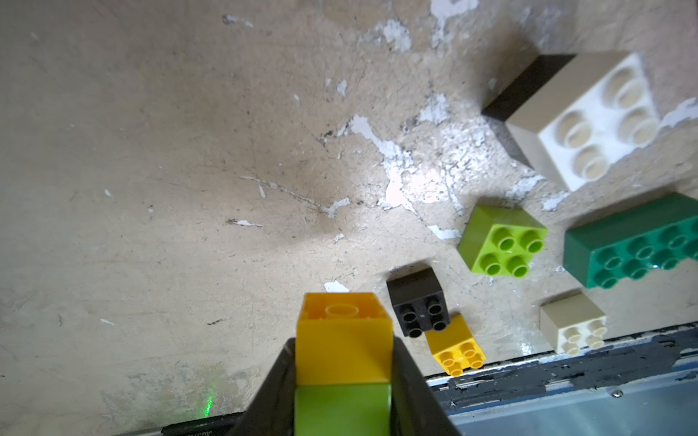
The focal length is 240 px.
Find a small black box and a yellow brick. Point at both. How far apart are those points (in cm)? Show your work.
Small black box: pixel (415, 291), depth ≈ 15.1 cm
Yellow brick: pixel (345, 323), depth ≈ 7.8 cm
Gap across the image ≈ 4.5 cm
Depth gap = 15.1 - 7.8 = 7.3 cm
Straight-line distance = sqrt(gap across the image^2 + depth gap^2) = sqrt(4.5^2 + 7.3^2) = 8.6 cm
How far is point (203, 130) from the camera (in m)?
0.12
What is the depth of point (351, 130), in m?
0.12
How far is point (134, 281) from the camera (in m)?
0.16
